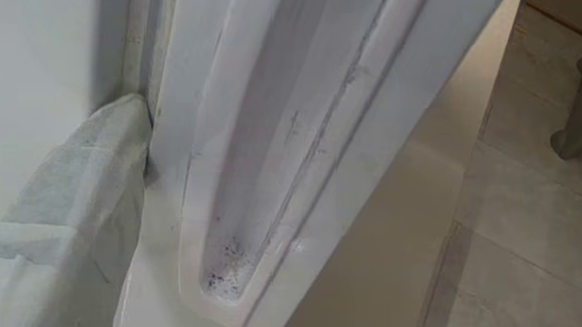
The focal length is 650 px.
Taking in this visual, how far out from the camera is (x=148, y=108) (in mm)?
135

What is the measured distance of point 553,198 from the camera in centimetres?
166.0

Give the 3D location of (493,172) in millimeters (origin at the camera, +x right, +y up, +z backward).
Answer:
(520, -23, -1630)

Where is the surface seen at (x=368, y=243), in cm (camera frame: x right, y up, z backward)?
(4.8, -4.8, -39.2)

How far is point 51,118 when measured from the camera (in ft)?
0.47

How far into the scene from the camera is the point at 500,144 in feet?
5.55

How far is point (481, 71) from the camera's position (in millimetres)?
529

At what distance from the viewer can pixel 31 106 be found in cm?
14.4

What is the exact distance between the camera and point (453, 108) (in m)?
0.49

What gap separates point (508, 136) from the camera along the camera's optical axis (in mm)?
1718

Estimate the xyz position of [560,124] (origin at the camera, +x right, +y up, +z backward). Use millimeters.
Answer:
(784, 113, -1824)

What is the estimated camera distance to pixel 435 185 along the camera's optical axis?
1.444ft
